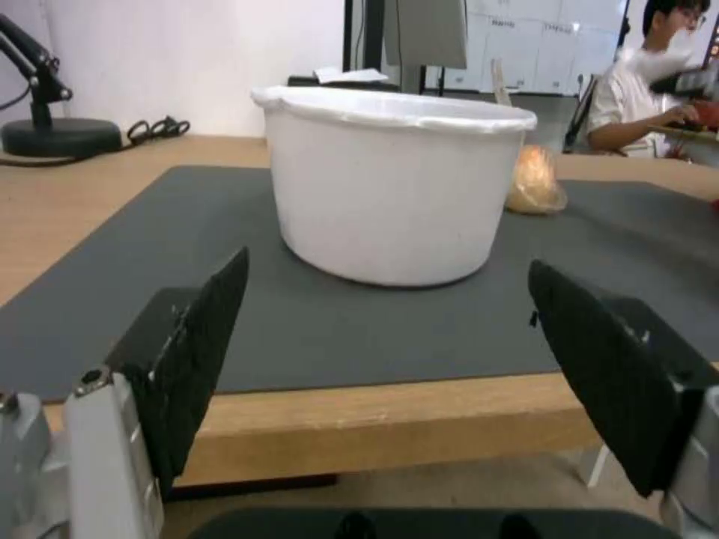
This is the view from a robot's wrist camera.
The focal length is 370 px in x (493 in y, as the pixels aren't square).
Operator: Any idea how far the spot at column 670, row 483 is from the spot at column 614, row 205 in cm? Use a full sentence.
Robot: The spot at column 614, row 205 lies at a distance from the spot at column 670, row 483 of about 52.5 centimeters.
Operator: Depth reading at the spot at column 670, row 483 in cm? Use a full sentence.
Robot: The range from the camera to the spot at column 670, row 483 is 7.8 centimeters.
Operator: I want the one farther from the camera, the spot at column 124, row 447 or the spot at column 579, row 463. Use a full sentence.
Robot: Of the spot at column 124, row 447 and the spot at column 579, row 463, the camera is farther from the spot at column 579, row 463.
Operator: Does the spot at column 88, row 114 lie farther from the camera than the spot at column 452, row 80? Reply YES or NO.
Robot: NO
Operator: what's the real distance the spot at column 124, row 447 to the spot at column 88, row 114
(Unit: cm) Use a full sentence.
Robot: From the spot at column 124, row 447 to the spot at column 88, row 114 it is 84.8 centimeters.
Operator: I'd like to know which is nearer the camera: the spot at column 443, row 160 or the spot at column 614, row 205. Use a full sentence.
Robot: For the spot at column 443, row 160 versus the spot at column 614, row 205, closer to the camera is the spot at column 443, row 160.
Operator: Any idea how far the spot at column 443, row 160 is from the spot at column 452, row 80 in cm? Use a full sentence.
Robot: The actual distance between the spot at column 443, row 160 and the spot at column 452, row 80 is close to 277.5 centimeters.
